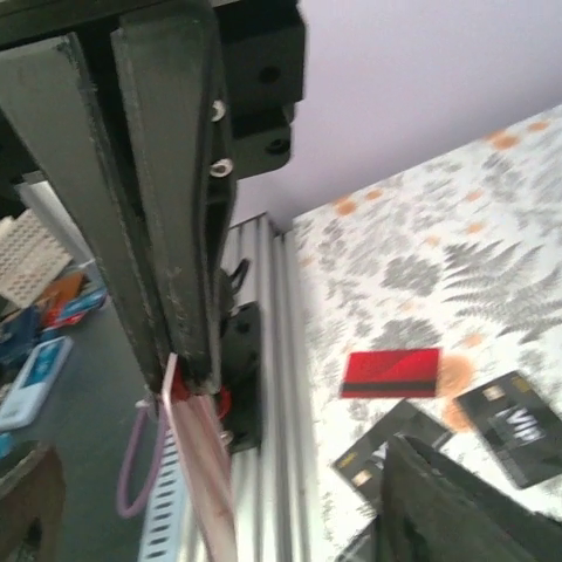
Hey, can you tell me if the dark card at (537,447) is wider than 2.7 cm? Write 1 for yes and 0 for no. -> 1
Which side of the image would the dark card at (537,447) move toward on its way to the red card at (396,374), the left or the right? -> left
In comparison with the dark card at (537,447), is the small black card at (406,420) positioned left or right in the photo? -> left
